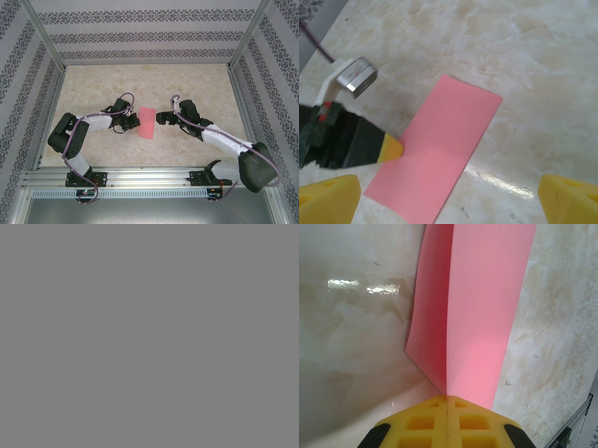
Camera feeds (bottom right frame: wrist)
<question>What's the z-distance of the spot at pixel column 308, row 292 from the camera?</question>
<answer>0.063 metres</answer>
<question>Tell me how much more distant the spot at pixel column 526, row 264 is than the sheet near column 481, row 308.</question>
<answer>0.021 metres</answer>
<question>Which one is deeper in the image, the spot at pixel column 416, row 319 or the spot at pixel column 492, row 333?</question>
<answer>the spot at pixel column 492, row 333</answer>
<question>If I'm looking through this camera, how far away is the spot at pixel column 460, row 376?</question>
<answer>0.127 metres</answer>
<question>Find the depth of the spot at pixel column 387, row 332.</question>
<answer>0.086 metres</answer>
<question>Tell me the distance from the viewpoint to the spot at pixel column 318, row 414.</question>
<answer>0.076 metres</answer>
